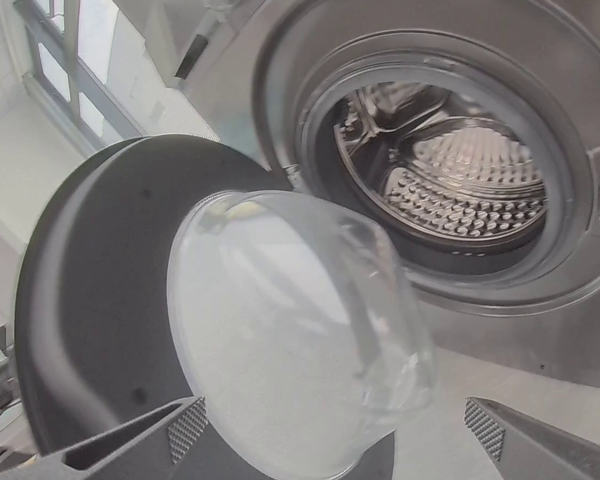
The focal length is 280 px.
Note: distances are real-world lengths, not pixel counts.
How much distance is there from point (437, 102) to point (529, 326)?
431 millimetres

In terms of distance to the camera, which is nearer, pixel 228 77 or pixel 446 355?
pixel 228 77

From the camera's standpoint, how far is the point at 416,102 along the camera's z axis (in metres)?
0.51

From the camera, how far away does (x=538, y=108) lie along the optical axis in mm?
152

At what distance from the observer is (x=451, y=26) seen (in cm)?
15.0

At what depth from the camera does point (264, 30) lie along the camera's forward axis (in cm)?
23.9

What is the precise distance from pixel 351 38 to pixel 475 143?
1.351 ft

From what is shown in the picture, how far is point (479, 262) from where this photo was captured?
0.35 meters

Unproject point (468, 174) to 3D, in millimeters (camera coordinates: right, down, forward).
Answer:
(336, -138, 505)

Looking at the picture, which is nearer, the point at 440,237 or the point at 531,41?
the point at 531,41

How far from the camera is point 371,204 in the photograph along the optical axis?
18.29 inches

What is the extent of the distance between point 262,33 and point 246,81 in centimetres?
7.7

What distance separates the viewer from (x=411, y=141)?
590 millimetres

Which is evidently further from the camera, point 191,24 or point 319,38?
point 191,24

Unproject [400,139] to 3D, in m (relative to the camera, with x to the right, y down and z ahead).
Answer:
(0.224, -0.233, 0.604)

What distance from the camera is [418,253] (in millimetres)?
428

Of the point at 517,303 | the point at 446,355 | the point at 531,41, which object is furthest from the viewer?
the point at 446,355

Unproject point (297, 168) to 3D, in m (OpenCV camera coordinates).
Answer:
(-0.004, -0.104, 0.409)

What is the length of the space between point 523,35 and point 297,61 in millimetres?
198

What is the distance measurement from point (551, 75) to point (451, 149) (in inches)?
17.10

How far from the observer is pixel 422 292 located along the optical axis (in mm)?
460

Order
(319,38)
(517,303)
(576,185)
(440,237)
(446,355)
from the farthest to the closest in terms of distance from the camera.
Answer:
(446,355) > (440,237) > (517,303) > (319,38) > (576,185)

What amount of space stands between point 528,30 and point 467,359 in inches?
25.11
